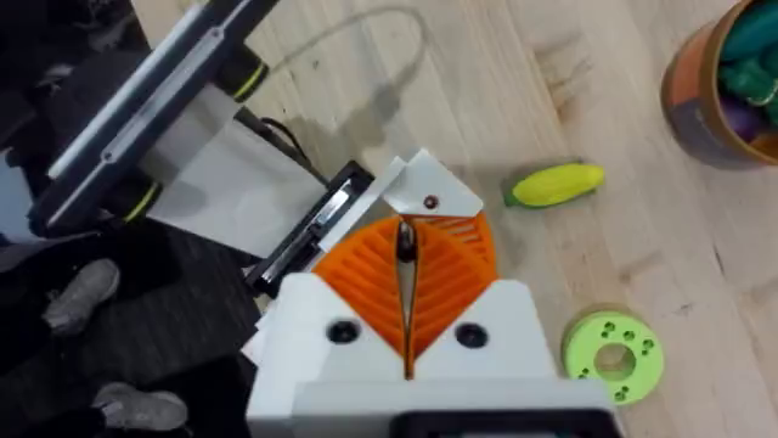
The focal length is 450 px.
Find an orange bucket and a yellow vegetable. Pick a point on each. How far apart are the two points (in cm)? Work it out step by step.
Orange bucket: at (729, 84), depth ≈ 34.2 cm
Yellow vegetable: at (556, 184), depth ≈ 40.5 cm
Gap across the image ≈ 13.3 cm
Depth gap = 40.5 - 34.2 = 6.3 cm
Straight-line distance = √(gap across the image² + depth gap²) = √(13.3² + 6.3²) = 14.7 cm
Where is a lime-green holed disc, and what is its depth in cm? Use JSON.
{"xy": [613, 357], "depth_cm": 44.0}
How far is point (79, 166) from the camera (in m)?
0.146
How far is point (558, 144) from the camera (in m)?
0.430
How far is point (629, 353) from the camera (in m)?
0.431
